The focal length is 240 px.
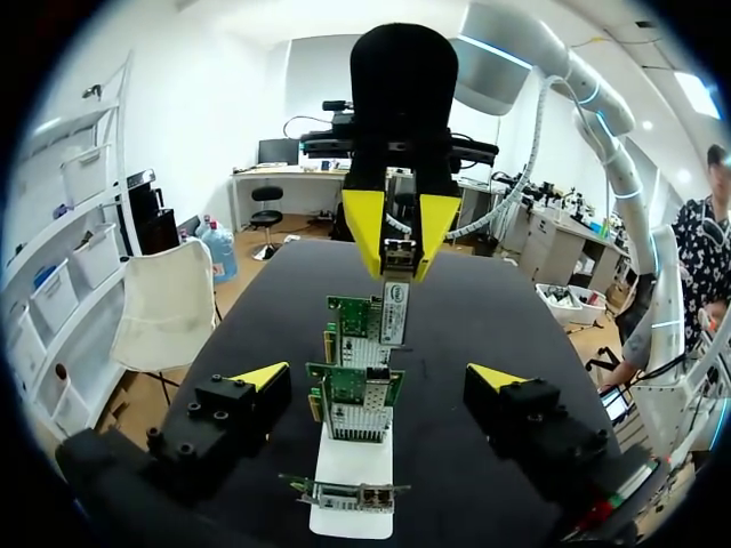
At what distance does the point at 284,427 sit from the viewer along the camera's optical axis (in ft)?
0.755

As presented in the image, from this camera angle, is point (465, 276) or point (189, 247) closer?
point (465, 276)

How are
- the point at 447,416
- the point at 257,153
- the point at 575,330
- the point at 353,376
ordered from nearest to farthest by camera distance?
the point at 353,376
the point at 447,416
the point at 575,330
the point at 257,153

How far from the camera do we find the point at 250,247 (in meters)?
2.262

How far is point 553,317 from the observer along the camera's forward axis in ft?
1.457

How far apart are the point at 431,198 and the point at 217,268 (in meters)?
1.987

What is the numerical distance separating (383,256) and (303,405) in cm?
23.4

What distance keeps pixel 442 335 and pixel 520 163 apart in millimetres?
3017

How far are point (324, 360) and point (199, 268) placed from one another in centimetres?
89.4

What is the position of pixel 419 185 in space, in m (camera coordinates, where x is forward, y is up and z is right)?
(0.147, 0.061, 0.028)

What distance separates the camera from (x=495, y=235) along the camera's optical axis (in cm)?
246.5

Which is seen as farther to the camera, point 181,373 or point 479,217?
point 479,217

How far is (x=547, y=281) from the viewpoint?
1.670m

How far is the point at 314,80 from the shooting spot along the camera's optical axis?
6.912 feet

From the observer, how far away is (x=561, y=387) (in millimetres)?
285

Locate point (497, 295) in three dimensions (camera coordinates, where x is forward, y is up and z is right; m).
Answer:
(0.509, -0.037, 0.280)

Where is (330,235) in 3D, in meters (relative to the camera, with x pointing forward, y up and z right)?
(2.555, 0.475, -0.500)

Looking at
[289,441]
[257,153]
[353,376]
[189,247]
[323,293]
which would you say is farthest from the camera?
[257,153]

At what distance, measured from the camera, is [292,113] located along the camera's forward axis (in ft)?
7.723

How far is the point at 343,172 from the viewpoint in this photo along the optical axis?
7.240 feet

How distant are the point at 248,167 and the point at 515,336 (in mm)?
3182

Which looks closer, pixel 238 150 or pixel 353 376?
pixel 353 376

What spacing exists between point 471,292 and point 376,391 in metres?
0.423
